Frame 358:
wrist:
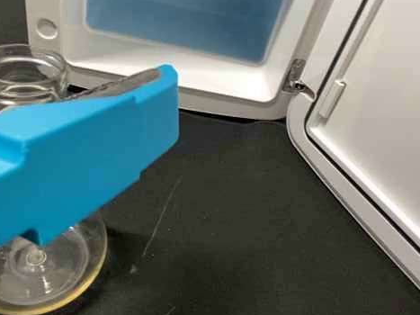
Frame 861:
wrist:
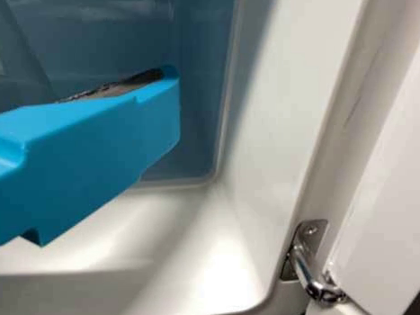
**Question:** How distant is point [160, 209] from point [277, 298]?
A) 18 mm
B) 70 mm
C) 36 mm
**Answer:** B

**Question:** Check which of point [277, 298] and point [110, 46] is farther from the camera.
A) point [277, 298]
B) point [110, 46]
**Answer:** B

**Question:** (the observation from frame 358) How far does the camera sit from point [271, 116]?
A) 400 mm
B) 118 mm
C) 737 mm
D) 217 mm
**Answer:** A

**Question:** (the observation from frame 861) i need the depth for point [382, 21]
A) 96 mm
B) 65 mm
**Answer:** A

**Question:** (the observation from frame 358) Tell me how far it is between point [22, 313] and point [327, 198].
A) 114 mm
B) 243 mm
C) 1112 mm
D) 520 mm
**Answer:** B

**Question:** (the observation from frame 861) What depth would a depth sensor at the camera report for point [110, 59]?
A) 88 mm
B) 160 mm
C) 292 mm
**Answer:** C

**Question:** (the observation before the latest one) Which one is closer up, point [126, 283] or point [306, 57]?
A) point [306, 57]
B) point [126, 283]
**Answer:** B

